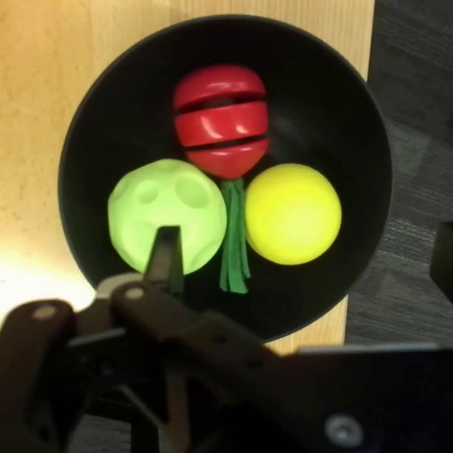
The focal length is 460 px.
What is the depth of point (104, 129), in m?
0.25
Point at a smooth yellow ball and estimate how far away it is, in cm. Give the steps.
Position in the image: (291, 197)
Opposite edges: (293, 163), (293, 264)
Apparent span = 264 − 163 = 101 px
Physical span ≈ 6.0 cm
Depth = focal length × physical span / apparent span = 460 × 6.0 / 101 = 27.3 cm
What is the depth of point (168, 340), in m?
0.09
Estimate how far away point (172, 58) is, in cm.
24.3
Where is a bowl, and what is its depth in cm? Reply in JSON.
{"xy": [328, 136], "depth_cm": 29.6}
